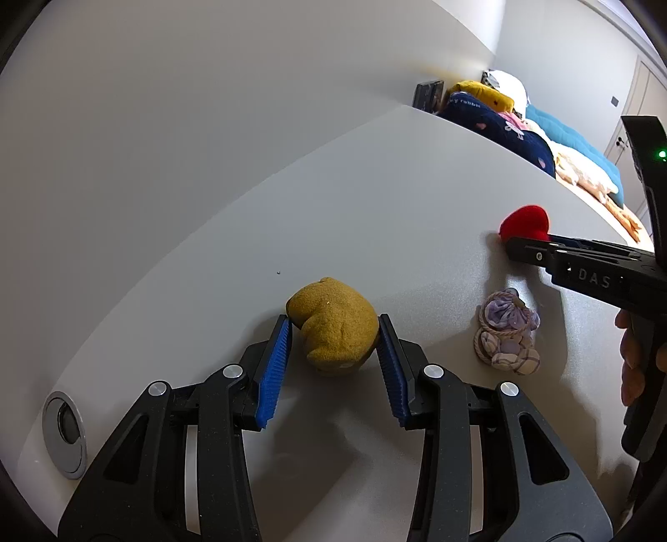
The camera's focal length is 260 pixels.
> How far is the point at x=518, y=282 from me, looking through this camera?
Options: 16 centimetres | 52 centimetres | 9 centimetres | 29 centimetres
16 centimetres
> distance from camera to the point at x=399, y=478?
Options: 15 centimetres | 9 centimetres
9 centimetres
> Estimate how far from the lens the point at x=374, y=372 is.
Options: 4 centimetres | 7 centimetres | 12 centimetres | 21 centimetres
12 centimetres
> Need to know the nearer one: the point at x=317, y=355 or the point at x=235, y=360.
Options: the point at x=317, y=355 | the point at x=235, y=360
the point at x=317, y=355
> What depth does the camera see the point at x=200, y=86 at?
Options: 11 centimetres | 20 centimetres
11 centimetres
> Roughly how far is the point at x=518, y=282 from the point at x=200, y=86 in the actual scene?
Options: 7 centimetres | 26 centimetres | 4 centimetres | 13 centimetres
26 centimetres
